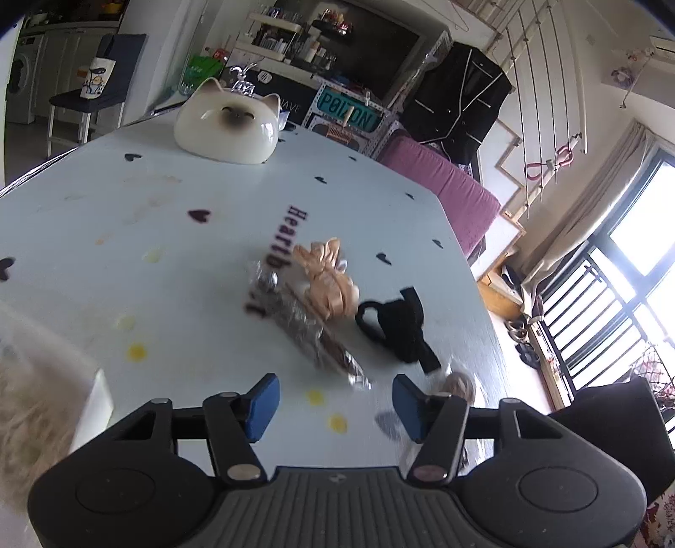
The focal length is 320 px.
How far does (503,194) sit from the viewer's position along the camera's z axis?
1735mm

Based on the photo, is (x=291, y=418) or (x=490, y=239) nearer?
(x=291, y=418)

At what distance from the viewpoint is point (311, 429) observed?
0.22 m

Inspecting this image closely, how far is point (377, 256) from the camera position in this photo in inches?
17.33

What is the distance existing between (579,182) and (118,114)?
351.4 cm

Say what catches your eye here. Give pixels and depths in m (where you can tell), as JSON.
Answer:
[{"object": "black scrunchie", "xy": [396, 321], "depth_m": 0.306}, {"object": "tan bow", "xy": [326, 280], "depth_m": 0.290}, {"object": "crinkly clear packet", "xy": [303, 324]}, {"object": "white box", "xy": [99, 392], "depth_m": 0.122}]

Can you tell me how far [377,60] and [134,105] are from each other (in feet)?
5.22

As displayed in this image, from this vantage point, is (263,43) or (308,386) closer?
(308,386)

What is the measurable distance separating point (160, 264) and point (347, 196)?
0.38 metres

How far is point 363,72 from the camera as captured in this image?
163.3cm

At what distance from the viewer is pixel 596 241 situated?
1.97 m

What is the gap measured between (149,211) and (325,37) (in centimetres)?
198.1

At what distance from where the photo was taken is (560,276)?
226.3 centimetres

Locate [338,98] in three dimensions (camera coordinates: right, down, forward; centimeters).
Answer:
(1.3, -113.6, 144.0)

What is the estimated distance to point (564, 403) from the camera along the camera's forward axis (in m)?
1.80

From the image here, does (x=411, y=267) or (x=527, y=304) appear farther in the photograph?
(x=527, y=304)

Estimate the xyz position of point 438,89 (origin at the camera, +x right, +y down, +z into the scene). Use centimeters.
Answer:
(53.7, -114.7, 130.4)

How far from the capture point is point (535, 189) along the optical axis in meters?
1.69
